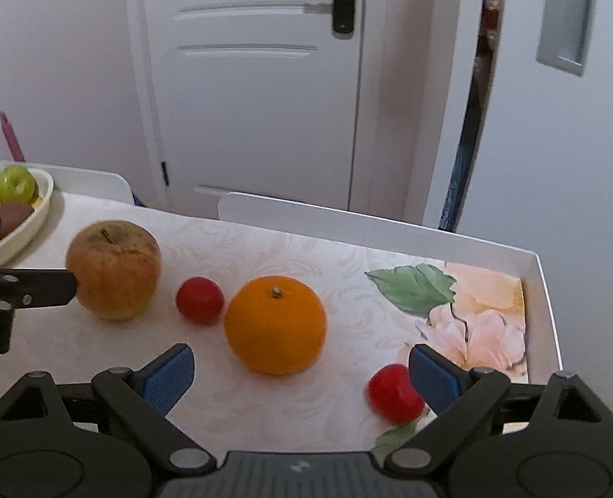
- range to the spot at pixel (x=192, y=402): 8.0 inches
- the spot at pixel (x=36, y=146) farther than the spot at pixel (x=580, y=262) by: 21.2 inches
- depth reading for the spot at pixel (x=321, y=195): 51.9 inches
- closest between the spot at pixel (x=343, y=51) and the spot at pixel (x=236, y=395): the spot at pixel (x=236, y=395)
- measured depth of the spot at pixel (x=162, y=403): 3.8 inches
